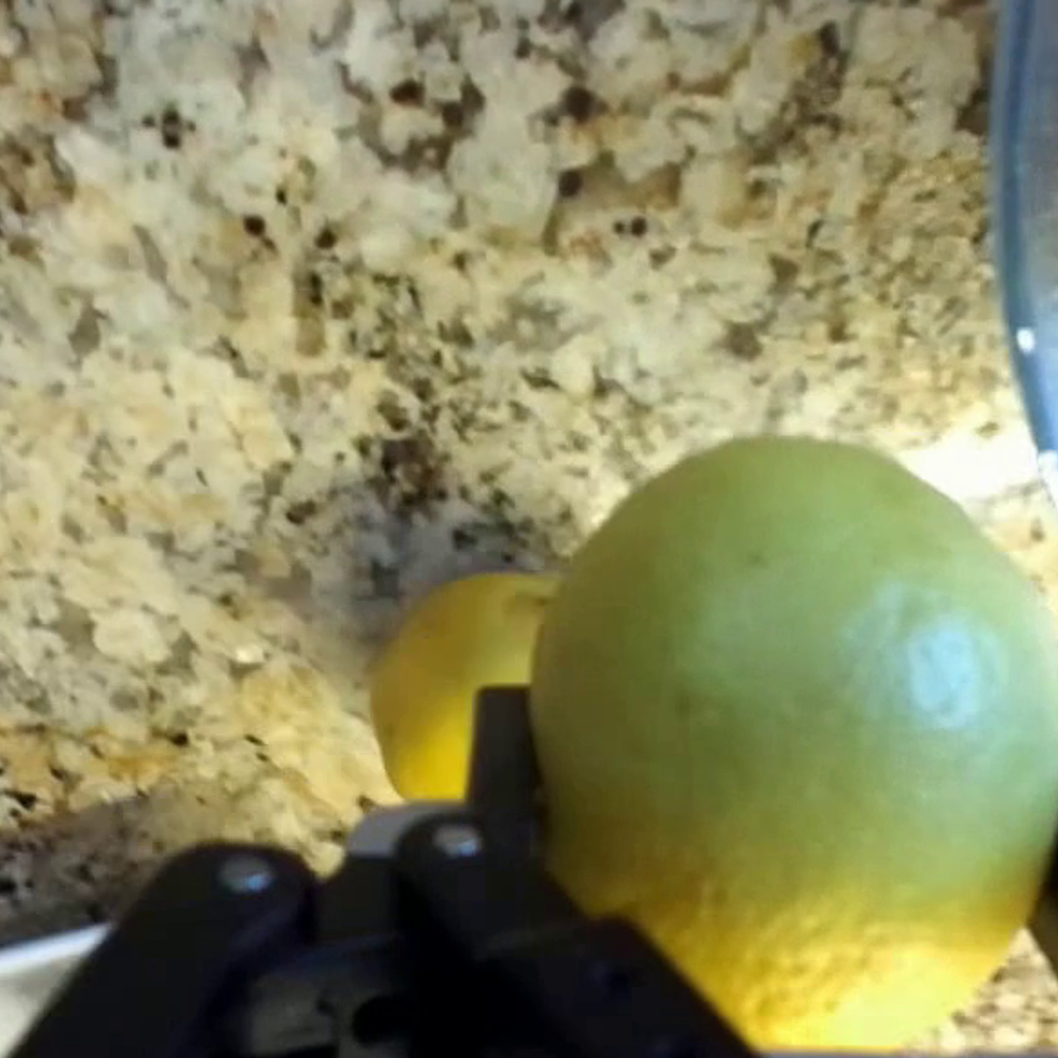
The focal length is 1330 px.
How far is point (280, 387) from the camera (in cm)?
29.2
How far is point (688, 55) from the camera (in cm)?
25.7
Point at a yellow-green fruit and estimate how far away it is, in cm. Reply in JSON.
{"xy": [793, 665], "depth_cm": 12.3}
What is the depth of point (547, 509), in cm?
31.3
